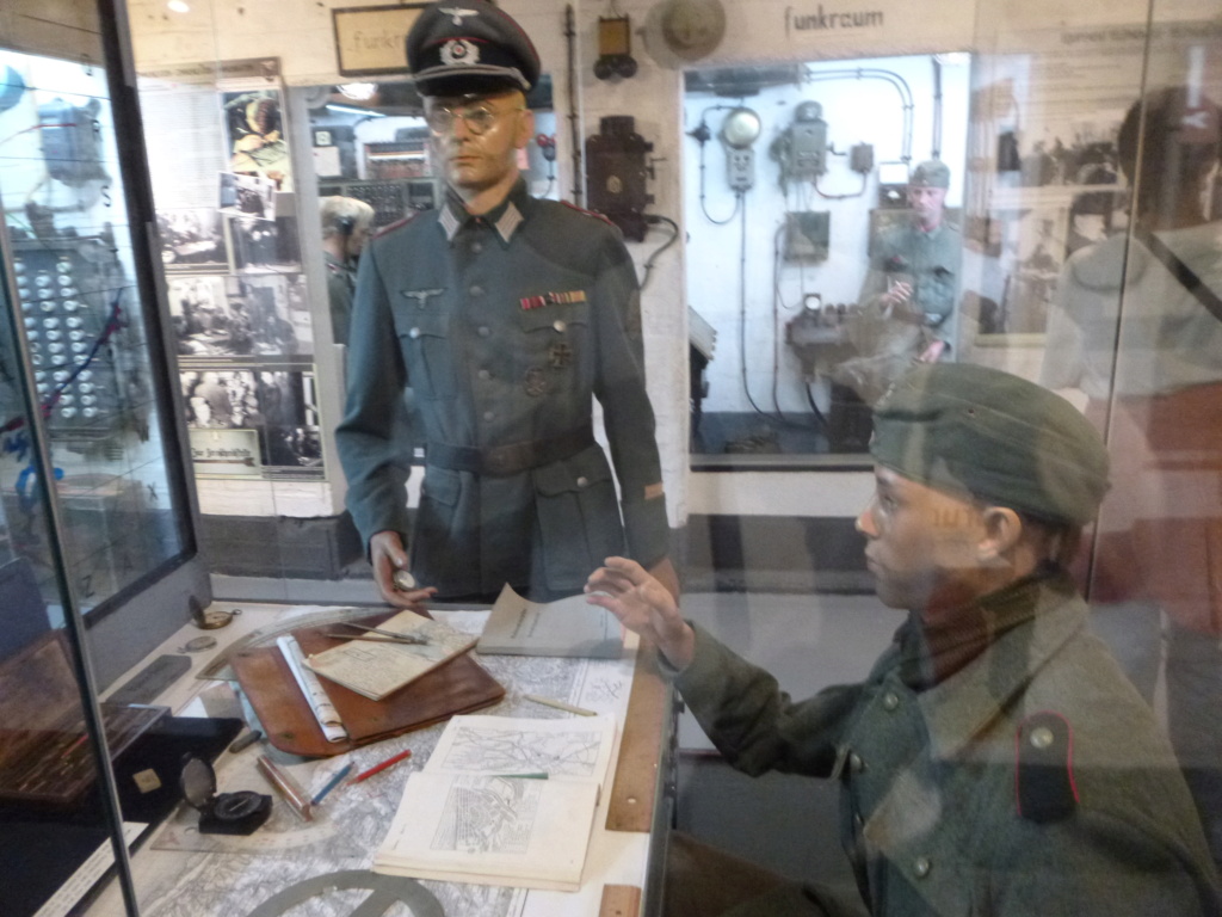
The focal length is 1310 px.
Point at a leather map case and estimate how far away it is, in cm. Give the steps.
Location: (352, 706)
Edge pixels: (247, 696), (504, 696)
Span in the image = 504 - 247 = 257 px
True span ≈ 32.9 cm
Distance from the camera = focal length × true span / span in the image = 1310 × 32.9 / 257 = 167.7 cm
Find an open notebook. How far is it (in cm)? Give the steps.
Location: (504, 802)
Edge pixels: (374, 863), (613, 742)
Span in the image = √((613 - 374)² + (863 - 742)²) = 268 px
True span ≈ 30.9 cm
Distance from the camera = focal length × true span / span in the image = 1310 × 30.9 / 268 = 151.0 cm
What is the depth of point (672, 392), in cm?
200.2
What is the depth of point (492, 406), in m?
1.976
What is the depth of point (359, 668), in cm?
172.9
